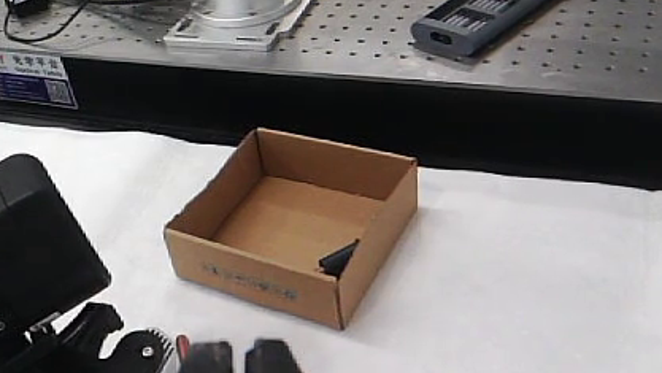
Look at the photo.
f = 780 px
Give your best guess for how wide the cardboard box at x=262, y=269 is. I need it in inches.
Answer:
I'd say 6.2 inches.
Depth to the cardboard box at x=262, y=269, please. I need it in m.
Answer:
About 0.549 meters.
